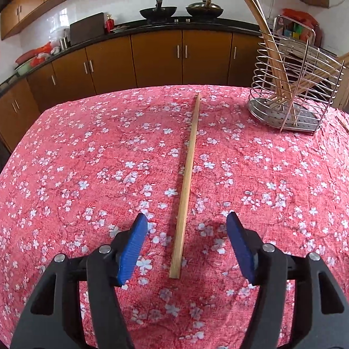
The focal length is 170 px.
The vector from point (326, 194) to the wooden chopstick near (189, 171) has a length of 157 mm.
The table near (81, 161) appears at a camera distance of 173 mm.
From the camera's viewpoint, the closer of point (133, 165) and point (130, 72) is point (133, 165).
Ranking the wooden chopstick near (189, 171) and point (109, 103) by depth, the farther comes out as point (109, 103).
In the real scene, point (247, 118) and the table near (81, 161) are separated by 225 mm, point to point.
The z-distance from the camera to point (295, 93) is 144 mm.
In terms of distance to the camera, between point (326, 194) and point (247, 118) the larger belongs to point (247, 118).
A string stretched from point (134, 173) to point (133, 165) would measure 12 mm.
